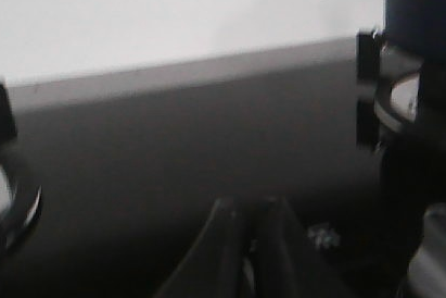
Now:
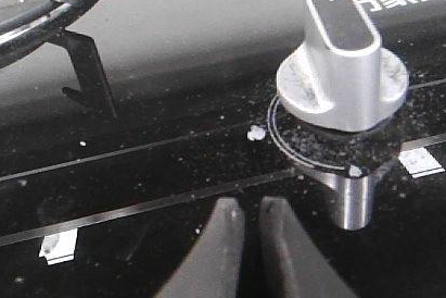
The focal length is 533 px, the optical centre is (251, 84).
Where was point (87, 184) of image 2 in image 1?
out of view
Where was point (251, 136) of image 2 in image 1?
out of view
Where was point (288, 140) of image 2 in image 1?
out of view
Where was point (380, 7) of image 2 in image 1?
hidden
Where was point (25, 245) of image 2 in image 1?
out of view
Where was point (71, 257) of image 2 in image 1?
out of view
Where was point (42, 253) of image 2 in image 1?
out of view
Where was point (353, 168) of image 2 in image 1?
out of view
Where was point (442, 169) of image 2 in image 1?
out of view
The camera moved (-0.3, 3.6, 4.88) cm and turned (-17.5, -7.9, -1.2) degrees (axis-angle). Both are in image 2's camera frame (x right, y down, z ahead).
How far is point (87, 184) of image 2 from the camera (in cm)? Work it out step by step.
Same point in image 1: out of view, so can't triangulate
Depth by eye ≈ 18.0 cm
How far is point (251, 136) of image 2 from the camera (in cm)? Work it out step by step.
Same point in image 1: out of view, so can't triangulate
Depth by eye ≈ 18.8 cm
